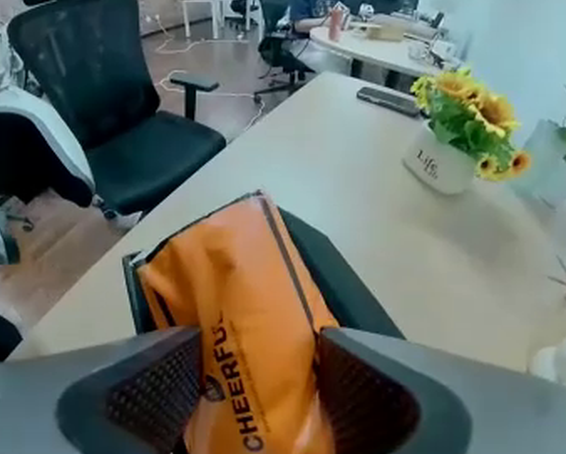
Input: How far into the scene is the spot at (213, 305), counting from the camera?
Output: around 112 millimeters
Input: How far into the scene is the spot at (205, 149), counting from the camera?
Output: around 886 millimeters
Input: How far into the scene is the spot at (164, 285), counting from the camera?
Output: around 121 millimeters
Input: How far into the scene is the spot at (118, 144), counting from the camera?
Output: around 883 millimeters
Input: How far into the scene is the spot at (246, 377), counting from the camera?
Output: around 100 millimeters
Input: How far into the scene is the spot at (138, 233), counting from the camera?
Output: around 290 millimeters
